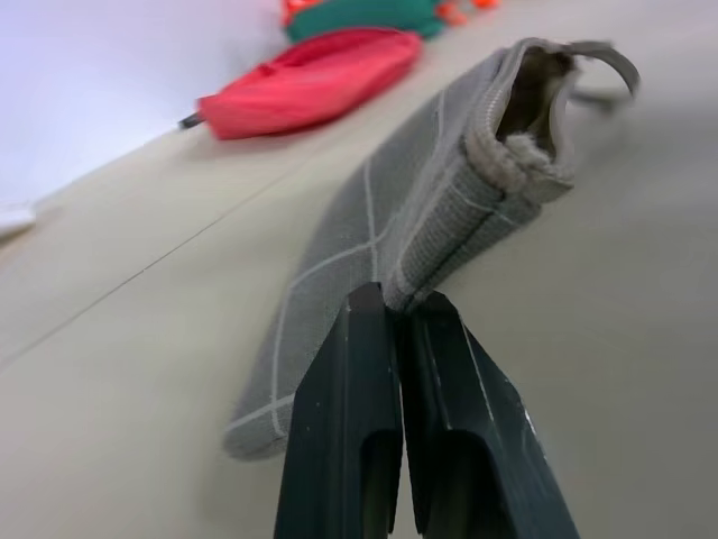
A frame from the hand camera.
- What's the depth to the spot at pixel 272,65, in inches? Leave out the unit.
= 23.0
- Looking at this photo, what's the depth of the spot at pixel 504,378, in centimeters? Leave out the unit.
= 6.6
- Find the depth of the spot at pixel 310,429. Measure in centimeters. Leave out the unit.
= 6.1
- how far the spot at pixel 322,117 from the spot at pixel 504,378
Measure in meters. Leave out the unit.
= 0.401
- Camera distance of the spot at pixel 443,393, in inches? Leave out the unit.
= 2.4
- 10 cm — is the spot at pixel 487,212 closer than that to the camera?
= Yes
